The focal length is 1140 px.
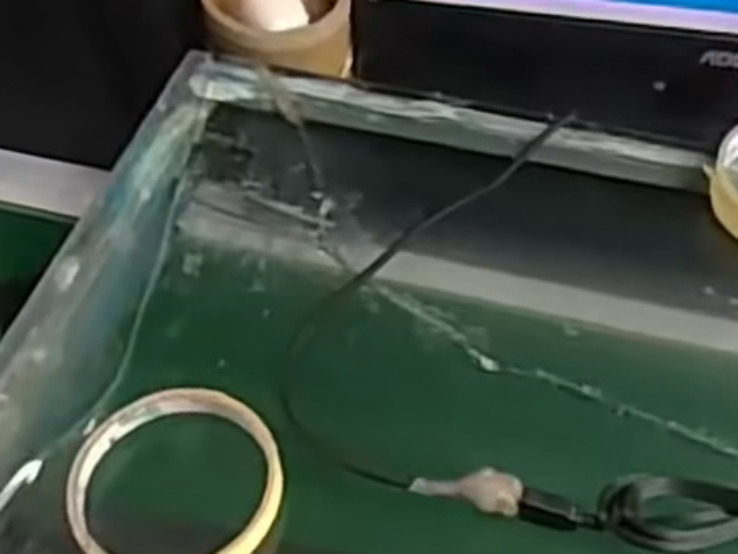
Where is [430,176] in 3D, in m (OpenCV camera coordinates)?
(0.031, -0.050, 0.571)

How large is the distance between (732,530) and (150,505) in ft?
1.66

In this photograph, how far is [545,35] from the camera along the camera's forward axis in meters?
0.79

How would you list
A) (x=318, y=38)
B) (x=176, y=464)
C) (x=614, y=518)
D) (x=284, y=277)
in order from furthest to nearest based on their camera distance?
(x=176, y=464) → (x=318, y=38) → (x=284, y=277) → (x=614, y=518)

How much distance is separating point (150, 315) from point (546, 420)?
0.19 meters

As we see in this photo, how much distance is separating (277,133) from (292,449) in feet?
0.62

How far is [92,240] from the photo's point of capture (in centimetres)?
56.1

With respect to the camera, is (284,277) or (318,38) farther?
(318,38)

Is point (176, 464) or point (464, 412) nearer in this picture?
point (464, 412)

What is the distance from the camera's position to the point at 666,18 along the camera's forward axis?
0.65 m

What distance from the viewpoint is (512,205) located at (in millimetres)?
560

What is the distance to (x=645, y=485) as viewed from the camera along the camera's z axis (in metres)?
0.43

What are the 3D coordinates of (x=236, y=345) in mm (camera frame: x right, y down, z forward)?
(-59, 30, 511)

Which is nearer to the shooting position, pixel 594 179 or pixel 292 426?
pixel 292 426

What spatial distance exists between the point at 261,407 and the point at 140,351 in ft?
0.22

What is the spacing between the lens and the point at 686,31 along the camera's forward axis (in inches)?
25.51

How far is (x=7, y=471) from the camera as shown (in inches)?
18.81

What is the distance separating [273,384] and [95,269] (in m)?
0.12

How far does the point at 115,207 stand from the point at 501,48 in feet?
1.13

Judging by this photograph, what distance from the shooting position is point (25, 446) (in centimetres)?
48.5

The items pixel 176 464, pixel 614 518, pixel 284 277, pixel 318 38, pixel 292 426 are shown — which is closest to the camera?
pixel 614 518

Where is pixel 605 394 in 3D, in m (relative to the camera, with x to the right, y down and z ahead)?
(0.101, 0.050, 0.483)

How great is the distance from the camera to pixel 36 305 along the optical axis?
0.54 metres
